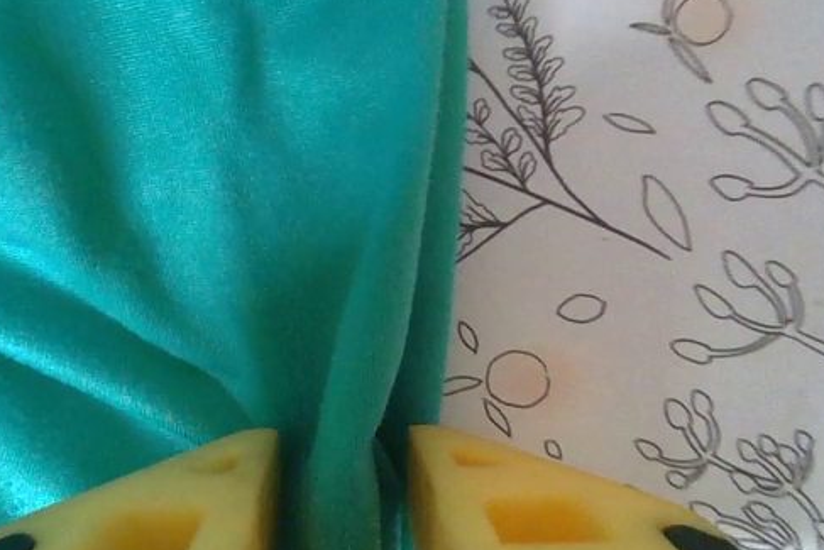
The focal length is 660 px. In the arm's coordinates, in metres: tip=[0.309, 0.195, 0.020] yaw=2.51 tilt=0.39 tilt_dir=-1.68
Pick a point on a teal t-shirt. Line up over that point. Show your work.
Teal t-shirt: at (126, 53)
Going straight down, the gripper lands at: (345, 457)
Error right in the picture ≈ -0.031 m
Error up in the picture ≈ 0.058 m
Picture right, in the arm's axes = (cos(yaw), sin(yaw)) = (cos(2.51), sin(2.51)) = (-0.807, 0.590)
Picture up, in the arm's axes = (-sin(yaw), cos(yaw)) = (-0.590, -0.807)
Move = error right * picture right + error up * picture up = -0.031 * (-0.807, 0.590) + 0.058 * (-0.590, -0.807) = (-0.009, -0.065) m
Goal = tip + move = (0.309, 0.195) + (-0.009, -0.065) = (0.300, 0.130) m
Distance to move = sqrt((-0.009)^2 + (-0.065)^2) = 0.066 m
Already lined up (within 0.02 m)? 0.066 >= 0.02, so no
